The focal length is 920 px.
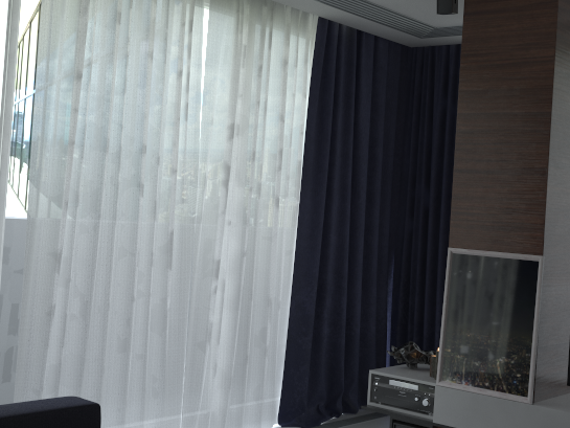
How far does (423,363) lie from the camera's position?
5.23 meters

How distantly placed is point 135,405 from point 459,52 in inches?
131

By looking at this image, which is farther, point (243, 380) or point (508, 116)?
point (243, 380)

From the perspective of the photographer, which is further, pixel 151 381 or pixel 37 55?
pixel 151 381

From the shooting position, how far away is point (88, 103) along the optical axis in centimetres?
439

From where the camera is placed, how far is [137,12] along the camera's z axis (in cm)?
465

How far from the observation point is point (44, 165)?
427 cm

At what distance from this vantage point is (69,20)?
430cm

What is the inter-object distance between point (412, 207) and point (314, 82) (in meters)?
1.34

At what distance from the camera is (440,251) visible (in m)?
6.39

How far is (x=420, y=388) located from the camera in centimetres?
491

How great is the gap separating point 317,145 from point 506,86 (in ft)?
5.01

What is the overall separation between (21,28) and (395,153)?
3120 millimetres

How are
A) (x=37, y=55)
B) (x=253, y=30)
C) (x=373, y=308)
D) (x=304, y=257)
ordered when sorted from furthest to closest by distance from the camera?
(x=373, y=308) → (x=304, y=257) → (x=253, y=30) → (x=37, y=55)

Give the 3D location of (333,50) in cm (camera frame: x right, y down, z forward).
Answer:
(30, -104, 588)

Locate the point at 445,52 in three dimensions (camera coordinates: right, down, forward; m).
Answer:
(1.10, -1.12, 6.45)

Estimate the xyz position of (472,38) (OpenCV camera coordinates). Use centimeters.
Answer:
(96, -90, 478)

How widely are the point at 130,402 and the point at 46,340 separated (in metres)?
0.72

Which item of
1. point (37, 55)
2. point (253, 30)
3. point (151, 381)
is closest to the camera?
point (37, 55)

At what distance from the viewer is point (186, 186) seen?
4.99m

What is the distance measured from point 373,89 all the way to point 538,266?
2224 millimetres

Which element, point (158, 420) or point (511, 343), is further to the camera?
point (158, 420)

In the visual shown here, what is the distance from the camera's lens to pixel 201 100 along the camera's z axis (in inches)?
210
